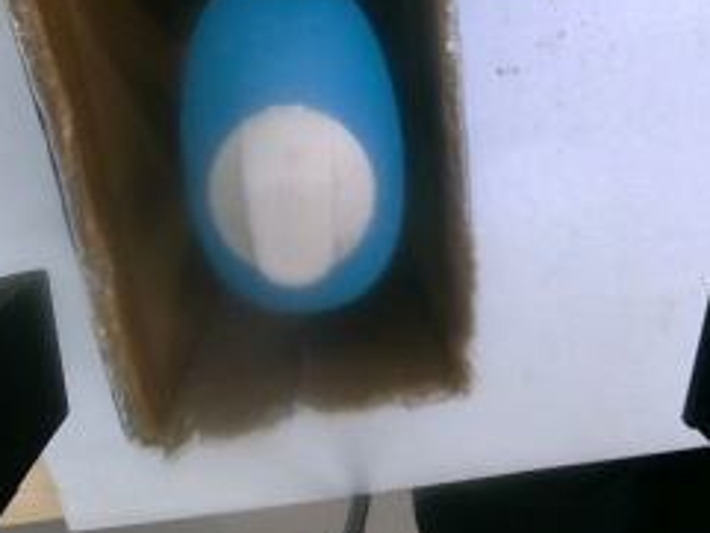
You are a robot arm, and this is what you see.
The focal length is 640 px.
1. depth of the spot at pixel x=537, y=16
I need it in millimetres.
303 mm
2. Which one is closer up, the spot at pixel x=316, y=110 or the spot at pixel x=690, y=310?
The spot at pixel x=316, y=110
3. The spot at pixel x=434, y=328 is how far from the camera (millimetres)?
192 mm
4. Could you work out the distance between the spot at pixel x=690, y=310 and the spot at pixel x=537, y=16 (millimetres)?
174 mm
5. Camera-to-spot at pixel x=299, y=263 range (millimetres)?
125 mm
6. I want to know how far the spot at pixel x=605, y=175 is from the camera. I need it in millimetres.
326 mm
7. Can you tell how far the spot at pixel x=148, y=307 is from the camera (millimetres)?
193 mm
